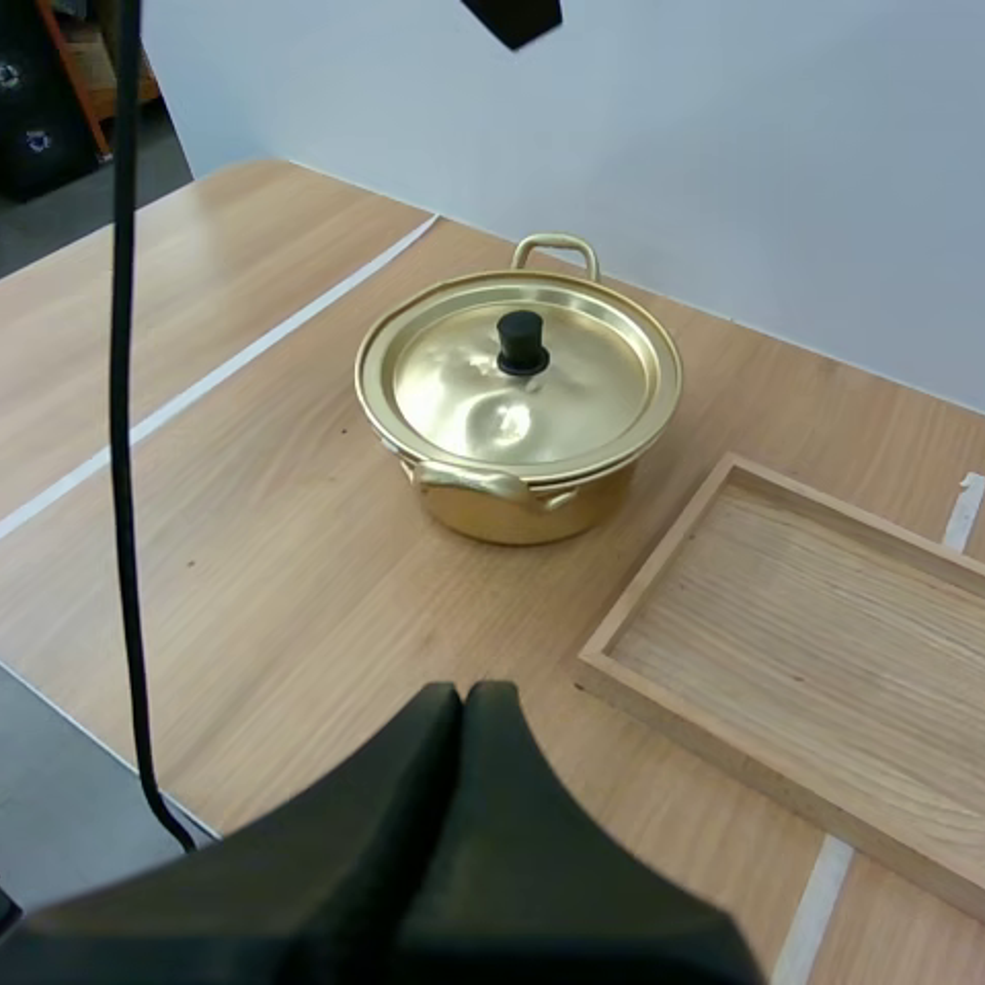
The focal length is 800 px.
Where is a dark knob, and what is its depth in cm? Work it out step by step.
Pixel: (522, 358)
Edges: (523, 310), (523, 374)
Apparent span = 374 - 310 = 64 px
Physical span ~ 3.2 cm
Distance from the camera = focal length * physical span / apparent span = 800 * 3.2 / 64 = 40.0 cm
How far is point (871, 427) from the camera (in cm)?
50.0
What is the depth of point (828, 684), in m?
0.370
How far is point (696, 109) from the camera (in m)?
0.484
